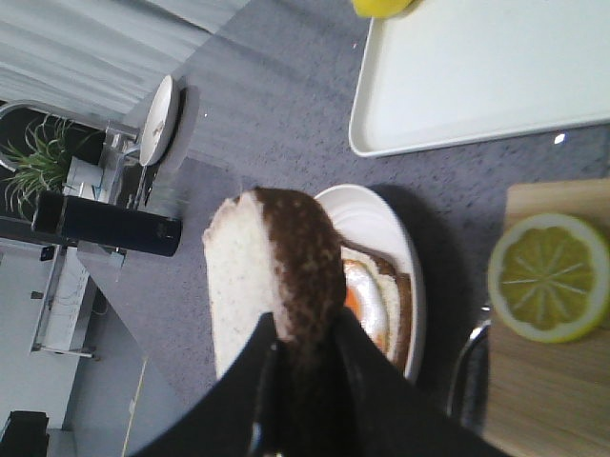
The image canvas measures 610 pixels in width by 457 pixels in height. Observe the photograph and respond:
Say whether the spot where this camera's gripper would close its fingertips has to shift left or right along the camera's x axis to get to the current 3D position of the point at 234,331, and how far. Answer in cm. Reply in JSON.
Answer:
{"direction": "left", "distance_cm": 2.2}

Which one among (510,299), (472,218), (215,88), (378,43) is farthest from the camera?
(215,88)

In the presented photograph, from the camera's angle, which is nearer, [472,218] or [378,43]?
[472,218]

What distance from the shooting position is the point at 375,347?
92 millimetres

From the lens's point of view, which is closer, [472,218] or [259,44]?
[472,218]

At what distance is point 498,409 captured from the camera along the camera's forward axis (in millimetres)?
222

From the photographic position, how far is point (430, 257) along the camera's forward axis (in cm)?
30.9

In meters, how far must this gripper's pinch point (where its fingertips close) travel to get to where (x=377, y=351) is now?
0.030

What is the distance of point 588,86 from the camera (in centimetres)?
24.0

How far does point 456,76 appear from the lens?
1.067 feet

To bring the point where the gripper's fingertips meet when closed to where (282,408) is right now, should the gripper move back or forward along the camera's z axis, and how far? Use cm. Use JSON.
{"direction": "back", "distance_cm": 2.2}

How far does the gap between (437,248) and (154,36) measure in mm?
990

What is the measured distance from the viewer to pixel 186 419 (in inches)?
2.79

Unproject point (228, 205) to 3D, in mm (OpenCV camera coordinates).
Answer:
(-20, -3, 129)

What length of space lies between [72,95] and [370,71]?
173.4 centimetres

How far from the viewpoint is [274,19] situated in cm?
68.4

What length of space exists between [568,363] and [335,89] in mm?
343

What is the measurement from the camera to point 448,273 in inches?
11.47

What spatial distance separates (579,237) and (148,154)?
1088 mm

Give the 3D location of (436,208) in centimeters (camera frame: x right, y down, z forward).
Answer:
(9.0, -0.6, 31.4)

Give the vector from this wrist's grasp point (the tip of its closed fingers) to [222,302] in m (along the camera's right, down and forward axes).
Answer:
(-0.027, -0.006, 0.025)

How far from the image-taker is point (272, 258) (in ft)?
0.332

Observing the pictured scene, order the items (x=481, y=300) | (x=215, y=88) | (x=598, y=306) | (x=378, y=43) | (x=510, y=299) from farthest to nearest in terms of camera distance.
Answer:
(x=215, y=88) > (x=378, y=43) > (x=481, y=300) > (x=510, y=299) > (x=598, y=306)

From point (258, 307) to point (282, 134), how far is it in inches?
18.10

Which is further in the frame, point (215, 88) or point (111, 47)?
point (111, 47)

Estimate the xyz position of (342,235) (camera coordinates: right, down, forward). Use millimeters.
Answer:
(33, 15, 384)

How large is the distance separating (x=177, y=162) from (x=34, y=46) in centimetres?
70.0
